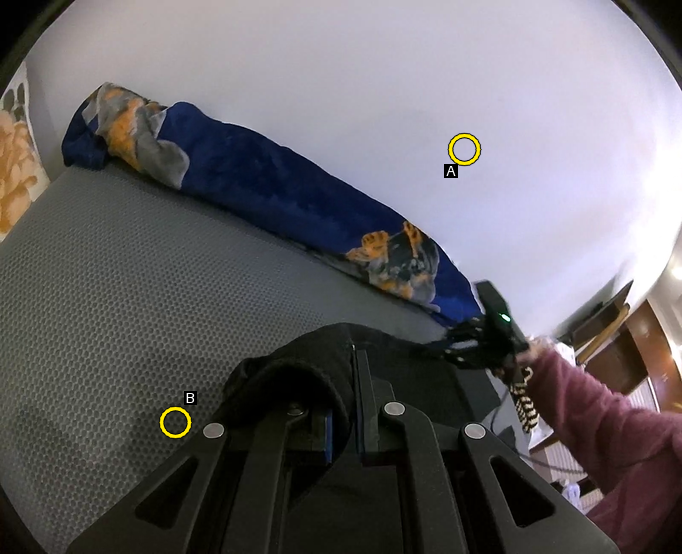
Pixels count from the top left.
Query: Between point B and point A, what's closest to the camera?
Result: point B
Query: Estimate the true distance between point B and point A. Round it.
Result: ~54 centimetres
